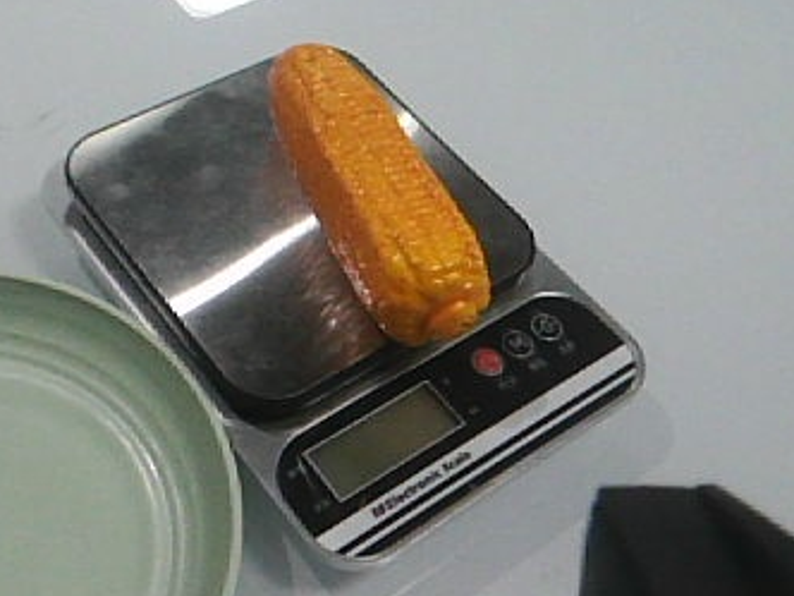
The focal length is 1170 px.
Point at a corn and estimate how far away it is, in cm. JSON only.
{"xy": [402, 238], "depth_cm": 37.8}
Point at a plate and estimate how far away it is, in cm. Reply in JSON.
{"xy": [87, 446], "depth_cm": 40.1}
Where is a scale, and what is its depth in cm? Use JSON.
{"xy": [369, 434], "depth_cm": 39.3}
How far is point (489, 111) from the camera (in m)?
0.533
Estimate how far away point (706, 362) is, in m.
0.454
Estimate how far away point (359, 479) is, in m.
0.382
